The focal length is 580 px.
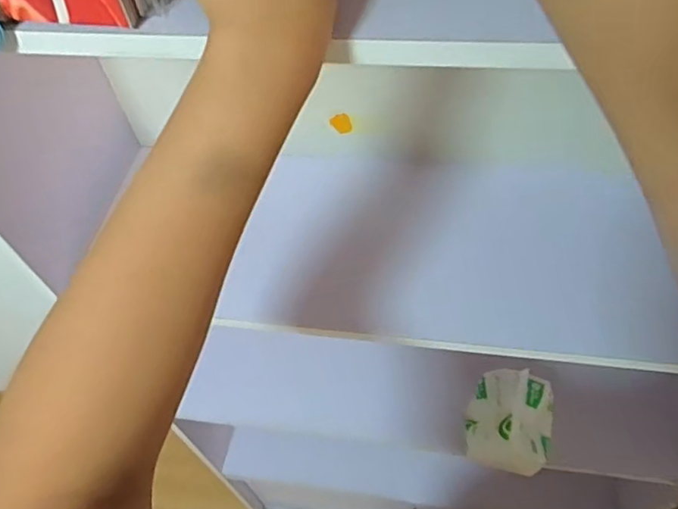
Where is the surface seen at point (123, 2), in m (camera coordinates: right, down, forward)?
(-0.116, -0.136, 0.313)

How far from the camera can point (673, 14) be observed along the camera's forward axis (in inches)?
7.12

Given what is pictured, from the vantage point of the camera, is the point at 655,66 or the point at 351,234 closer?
the point at 655,66

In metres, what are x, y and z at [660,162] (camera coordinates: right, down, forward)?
(0.116, -0.033, 0.207)

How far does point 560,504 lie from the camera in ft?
3.512

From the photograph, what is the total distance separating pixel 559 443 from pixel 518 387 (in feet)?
0.705

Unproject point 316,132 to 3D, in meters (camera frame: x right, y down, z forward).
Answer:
(-0.026, -0.142, 0.671)

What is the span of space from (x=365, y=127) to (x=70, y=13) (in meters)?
0.378

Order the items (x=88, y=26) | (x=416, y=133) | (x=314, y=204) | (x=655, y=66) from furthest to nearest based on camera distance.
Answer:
(x=314, y=204), (x=416, y=133), (x=88, y=26), (x=655, y=66)

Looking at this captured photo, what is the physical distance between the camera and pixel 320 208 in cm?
70.8

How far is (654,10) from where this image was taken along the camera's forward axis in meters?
0.184

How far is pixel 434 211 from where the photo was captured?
2.220 ft

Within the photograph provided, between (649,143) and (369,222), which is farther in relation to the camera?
(369,222)

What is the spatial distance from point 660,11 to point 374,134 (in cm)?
48.4

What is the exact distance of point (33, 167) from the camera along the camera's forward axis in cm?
52.4

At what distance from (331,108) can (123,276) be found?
0.438 m

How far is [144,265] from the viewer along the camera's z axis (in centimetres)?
26.3

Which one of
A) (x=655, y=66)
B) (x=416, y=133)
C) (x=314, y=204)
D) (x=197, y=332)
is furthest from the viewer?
(x=314, y=204)

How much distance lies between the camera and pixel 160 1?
0.332 m

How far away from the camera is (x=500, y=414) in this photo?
780 millimetres

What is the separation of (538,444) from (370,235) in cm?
35.1

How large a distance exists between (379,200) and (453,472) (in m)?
0.717
